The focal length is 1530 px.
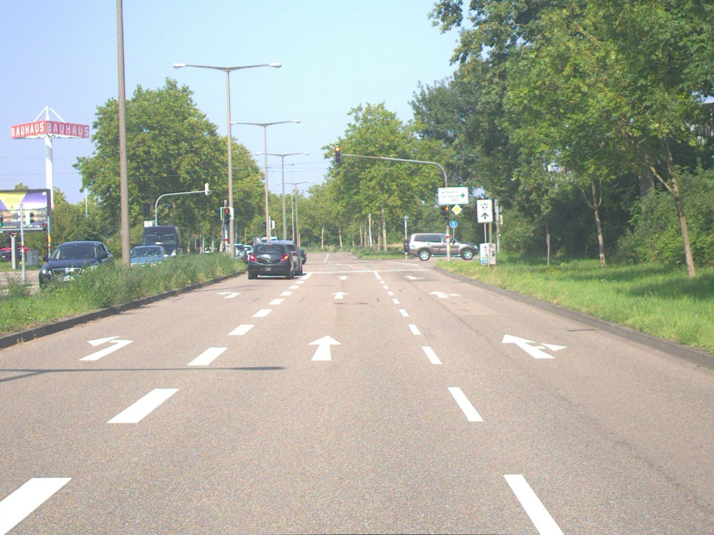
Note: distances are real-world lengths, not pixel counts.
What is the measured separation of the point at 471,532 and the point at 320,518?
89cm

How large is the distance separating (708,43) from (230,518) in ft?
55.2

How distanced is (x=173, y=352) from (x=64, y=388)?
4.80m

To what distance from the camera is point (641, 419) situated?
13.0m

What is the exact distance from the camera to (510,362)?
19.0 m

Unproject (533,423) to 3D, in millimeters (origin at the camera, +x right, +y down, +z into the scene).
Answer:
(1479, 1300, 12771)

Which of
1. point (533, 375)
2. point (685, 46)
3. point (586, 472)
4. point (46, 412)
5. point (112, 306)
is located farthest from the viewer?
point (112, 306)

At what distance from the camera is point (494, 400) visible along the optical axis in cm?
1453

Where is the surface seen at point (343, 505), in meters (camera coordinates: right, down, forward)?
(-0.08, 1.38, 8.90)

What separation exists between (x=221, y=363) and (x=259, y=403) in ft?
15.2

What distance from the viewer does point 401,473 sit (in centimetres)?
1006

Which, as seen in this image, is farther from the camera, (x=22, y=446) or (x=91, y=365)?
(x=91, y=365)

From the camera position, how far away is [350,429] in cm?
1229

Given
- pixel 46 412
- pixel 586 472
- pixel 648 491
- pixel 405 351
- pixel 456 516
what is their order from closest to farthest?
pixel 456 516 → pixel 648 491 → pixel 586 472 → pixel 46 412 → pixel 405 351

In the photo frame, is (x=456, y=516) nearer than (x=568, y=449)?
Yes

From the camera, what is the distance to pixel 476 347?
70.9 ft

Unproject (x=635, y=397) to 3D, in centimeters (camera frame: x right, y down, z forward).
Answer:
(270, 126, 1479)

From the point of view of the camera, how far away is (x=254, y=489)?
9462 mm

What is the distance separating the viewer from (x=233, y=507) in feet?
28.9

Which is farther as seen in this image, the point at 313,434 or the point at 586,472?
the point at 313,434

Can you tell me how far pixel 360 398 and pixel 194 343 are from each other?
806 cm

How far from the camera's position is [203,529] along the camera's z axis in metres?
8.08

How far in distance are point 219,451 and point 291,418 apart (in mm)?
2082
